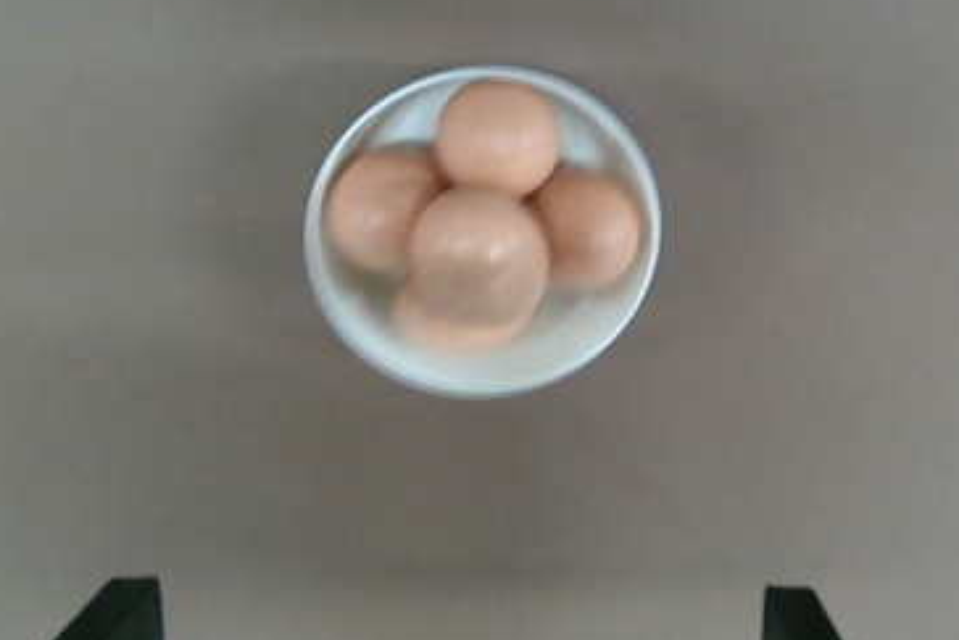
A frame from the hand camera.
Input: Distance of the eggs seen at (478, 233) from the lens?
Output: around 335 millimetres
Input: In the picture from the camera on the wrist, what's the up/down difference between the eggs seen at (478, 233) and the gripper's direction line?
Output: 41 millimetres up
